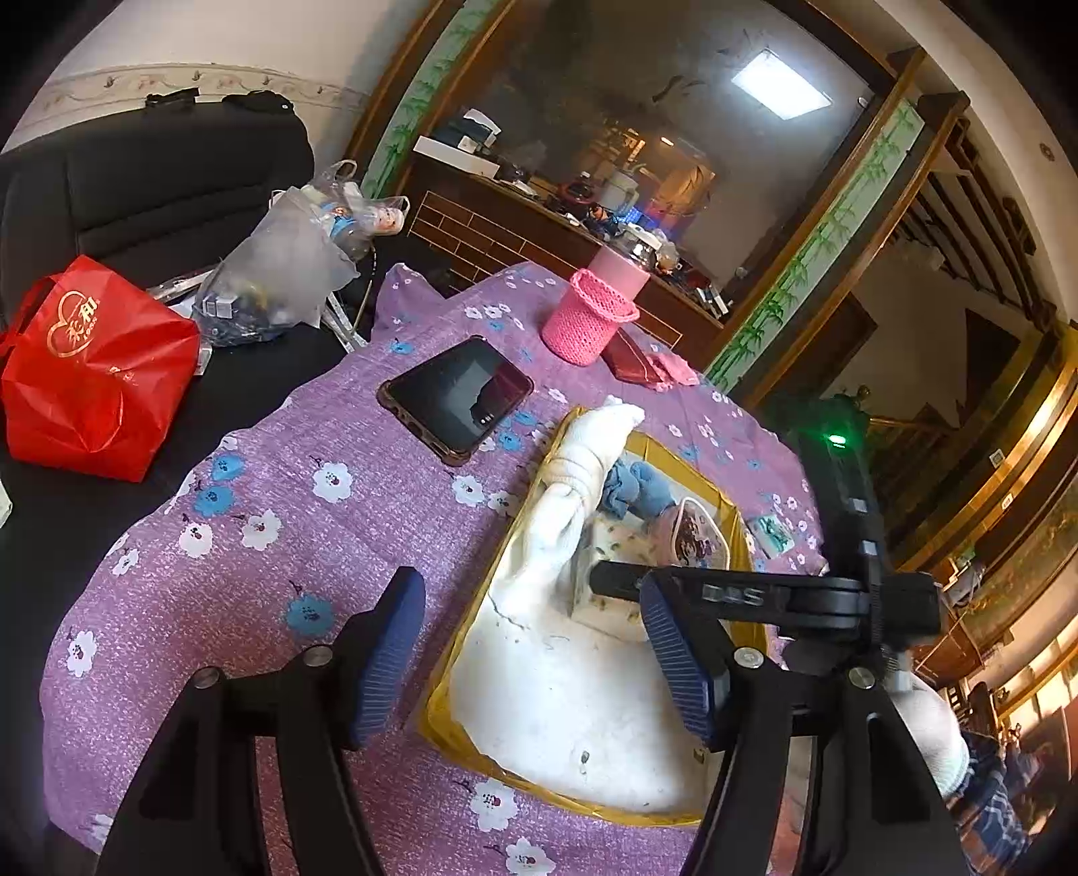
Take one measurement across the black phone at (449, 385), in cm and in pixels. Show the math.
Physical size ≈ 7.7 cm
Edge pixels: (423, 361), (494, 428)
Size in the image = sqrt((494 - 423)^2 + (428 - 361)^2) = 98 px
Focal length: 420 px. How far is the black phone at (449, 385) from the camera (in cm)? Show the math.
Distance = focal length * physical size / size in the image = 420 * 7.7 / 98 = 33.0 cm
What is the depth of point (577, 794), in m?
0.151
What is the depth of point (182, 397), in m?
0.471
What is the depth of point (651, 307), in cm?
121.6
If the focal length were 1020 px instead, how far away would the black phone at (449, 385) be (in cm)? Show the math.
Distance = focal length * physical size / size in the image = 1020 * 7.7 / 98 = 80.1 cm
